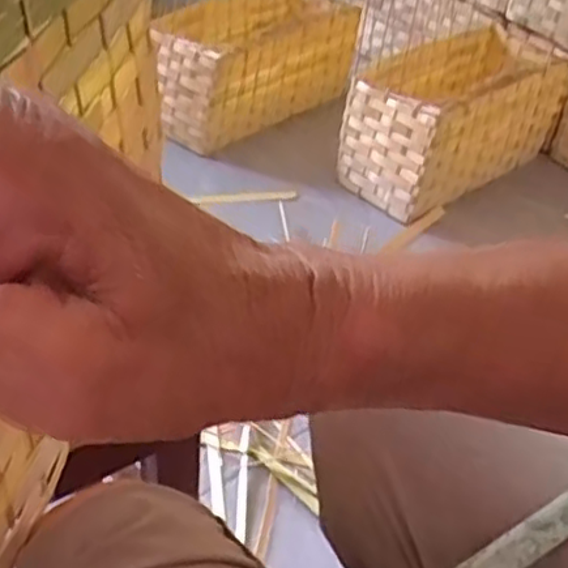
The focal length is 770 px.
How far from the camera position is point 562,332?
8.23 inches

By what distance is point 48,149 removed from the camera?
0.484 ft

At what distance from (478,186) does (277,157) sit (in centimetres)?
39.7

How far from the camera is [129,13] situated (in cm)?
46.3

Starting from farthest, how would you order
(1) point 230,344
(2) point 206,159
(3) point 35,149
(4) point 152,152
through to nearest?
(2) point 206,159
(4) point 152,152
(1) point 230,344
(3) point 35,149

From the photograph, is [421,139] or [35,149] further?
[421,139]

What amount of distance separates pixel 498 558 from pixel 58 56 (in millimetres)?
307

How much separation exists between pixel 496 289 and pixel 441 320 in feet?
0.060

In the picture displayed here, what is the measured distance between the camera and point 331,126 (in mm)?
1683

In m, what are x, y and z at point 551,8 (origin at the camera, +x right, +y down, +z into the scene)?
(0.508, -0.524, 1.502)

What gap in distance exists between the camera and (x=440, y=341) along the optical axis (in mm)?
200

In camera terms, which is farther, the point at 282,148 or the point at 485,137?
the point at 282,148

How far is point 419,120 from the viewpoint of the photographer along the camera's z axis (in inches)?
50.62

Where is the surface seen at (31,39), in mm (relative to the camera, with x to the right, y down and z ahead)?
(-112, -108, 338)

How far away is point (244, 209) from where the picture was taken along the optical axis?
1459mm

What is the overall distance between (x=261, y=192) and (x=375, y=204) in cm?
21.0

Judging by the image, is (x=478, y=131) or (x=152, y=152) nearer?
(x=152, y=152)

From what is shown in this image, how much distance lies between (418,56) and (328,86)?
256 mm

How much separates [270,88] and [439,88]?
339mm

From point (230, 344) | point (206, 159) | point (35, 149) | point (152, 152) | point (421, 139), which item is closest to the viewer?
point (35, 149)

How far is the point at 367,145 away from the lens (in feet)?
4.539

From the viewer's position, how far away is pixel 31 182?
145 mm

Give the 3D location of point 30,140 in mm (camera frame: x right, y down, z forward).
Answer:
(-49, -28, 146)
